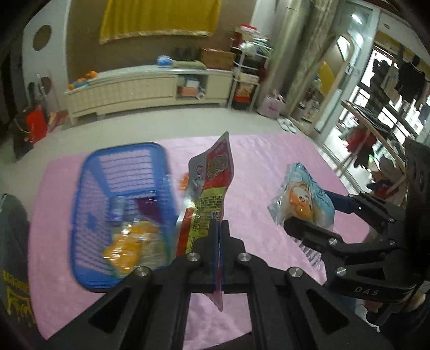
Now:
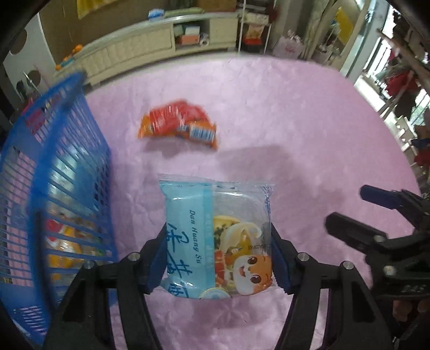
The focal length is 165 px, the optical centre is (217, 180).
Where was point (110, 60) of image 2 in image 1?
[119, 96]
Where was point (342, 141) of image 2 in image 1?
hidden
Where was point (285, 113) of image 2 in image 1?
[257, 181]
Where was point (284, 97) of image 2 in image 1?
[258, 170]
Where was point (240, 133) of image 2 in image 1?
[231, 194]
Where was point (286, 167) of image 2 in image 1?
[254, 212]
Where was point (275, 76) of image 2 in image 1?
[254, 153]
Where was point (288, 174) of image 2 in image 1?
[255, 216]
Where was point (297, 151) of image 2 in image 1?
[261, 204]
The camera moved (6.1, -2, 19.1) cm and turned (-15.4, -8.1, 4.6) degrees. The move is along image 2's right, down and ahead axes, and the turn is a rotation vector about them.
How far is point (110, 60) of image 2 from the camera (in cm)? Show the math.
In image 1: (119, 96)
Lens distortion: too large to triangulate
Estimated depth ≈ 83.9 cm
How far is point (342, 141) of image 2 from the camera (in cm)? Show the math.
In image 1: hidden, so can't triangulate
Estimated depth ≈ 21.9 cm
